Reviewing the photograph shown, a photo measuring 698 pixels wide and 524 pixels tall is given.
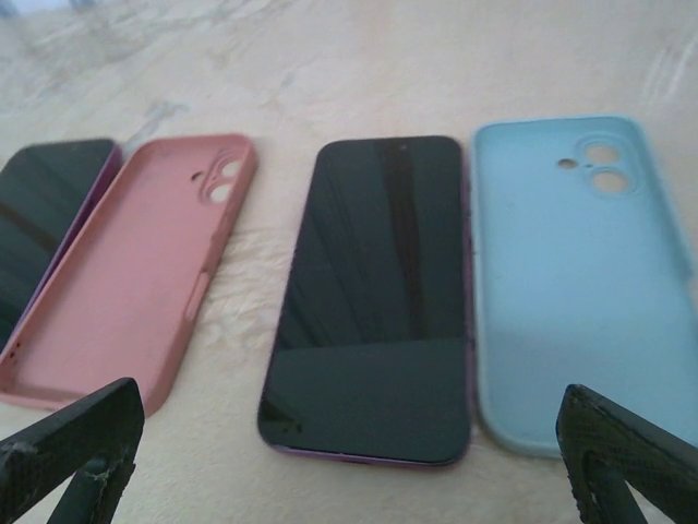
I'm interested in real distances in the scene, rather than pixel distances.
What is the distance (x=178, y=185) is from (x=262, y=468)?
154mm

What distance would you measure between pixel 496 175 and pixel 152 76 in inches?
9.95

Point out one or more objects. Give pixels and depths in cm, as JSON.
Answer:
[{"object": "purple-rimmed phone", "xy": [376, 296], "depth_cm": 16.6}, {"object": "pink case", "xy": [131, 272], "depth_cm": 20.0}, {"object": "light-blue case", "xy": [578, 285], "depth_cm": 16.3}]

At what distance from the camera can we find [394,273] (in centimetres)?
17.0

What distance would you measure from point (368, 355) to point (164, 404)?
0.259 ft

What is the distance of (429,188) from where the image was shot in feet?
0.630

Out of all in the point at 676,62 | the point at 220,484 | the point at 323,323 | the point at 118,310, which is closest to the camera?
the point at 220,484

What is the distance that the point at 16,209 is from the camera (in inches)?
9.00

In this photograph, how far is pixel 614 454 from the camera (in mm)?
74

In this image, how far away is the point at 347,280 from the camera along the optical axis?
17.2 cm

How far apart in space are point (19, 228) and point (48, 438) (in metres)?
0.202

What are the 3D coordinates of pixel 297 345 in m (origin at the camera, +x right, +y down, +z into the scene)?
(-0.018, 0.032, 0.160)

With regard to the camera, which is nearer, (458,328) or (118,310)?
(458,328)

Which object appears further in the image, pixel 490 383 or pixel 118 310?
pixel 118 310

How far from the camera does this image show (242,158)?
0.233 meters

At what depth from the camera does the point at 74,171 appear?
0.238m

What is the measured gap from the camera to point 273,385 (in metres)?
0.153

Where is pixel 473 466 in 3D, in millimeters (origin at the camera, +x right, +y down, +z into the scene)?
(40, 65, 133)
